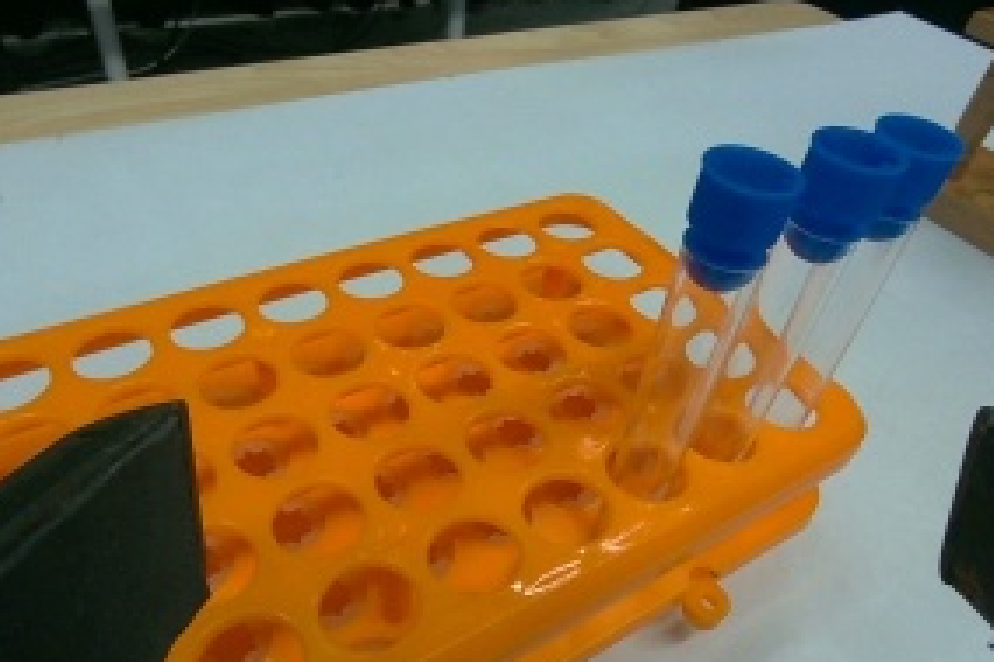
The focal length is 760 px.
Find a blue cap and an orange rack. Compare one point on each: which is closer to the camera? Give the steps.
Blue cap: pixel (750, 183), depth ≈ 12.0 cm
Orange rack: pixel (400, 373), depth ≈ 18.2 cm
Comparison: 12.0 < 18.2
Closer: blue cap
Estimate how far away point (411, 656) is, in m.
0.132
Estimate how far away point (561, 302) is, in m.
0.208
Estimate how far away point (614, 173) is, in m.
0.363
